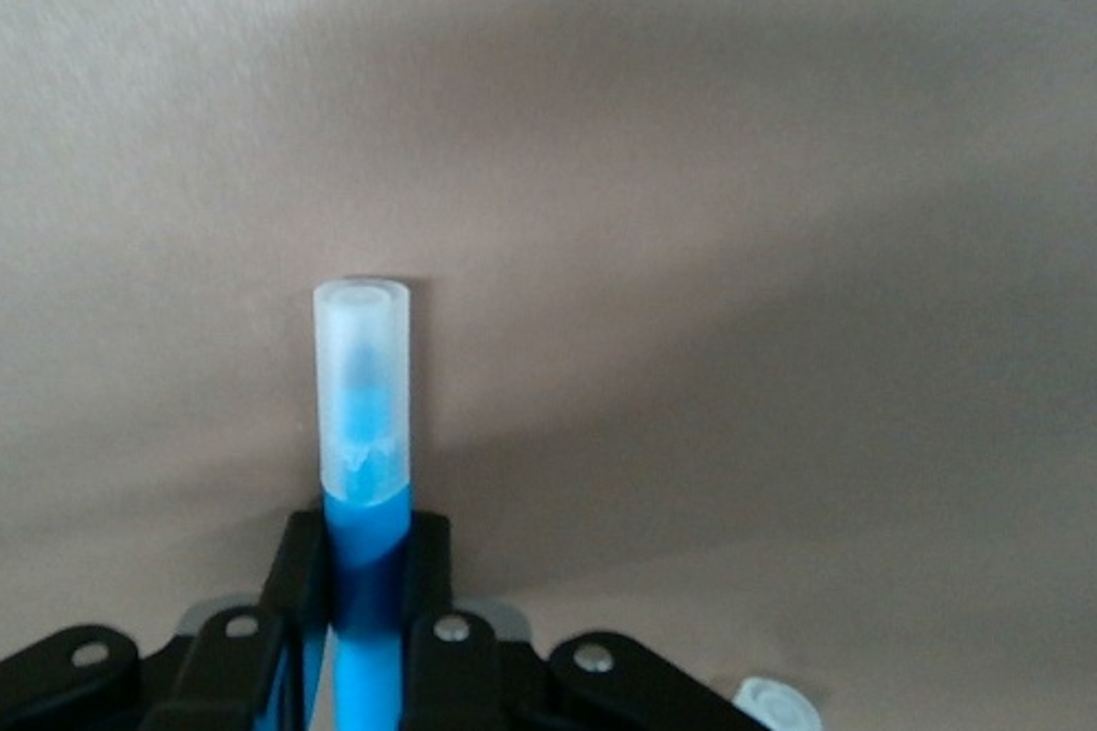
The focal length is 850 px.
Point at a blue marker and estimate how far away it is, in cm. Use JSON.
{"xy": [360, 311], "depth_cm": 13.7}
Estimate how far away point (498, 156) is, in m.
0.139
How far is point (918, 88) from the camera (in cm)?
13.1
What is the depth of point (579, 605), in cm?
16.1
